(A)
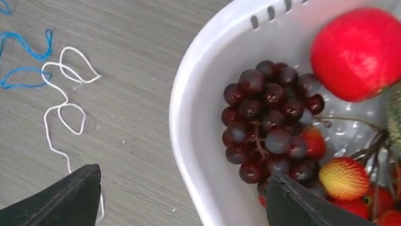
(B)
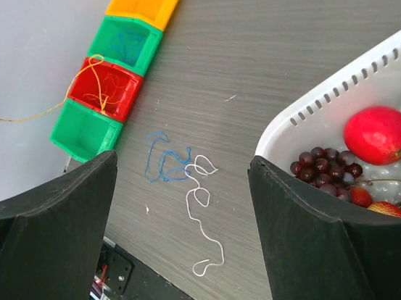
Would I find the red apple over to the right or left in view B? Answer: right
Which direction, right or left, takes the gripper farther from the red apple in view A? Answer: left
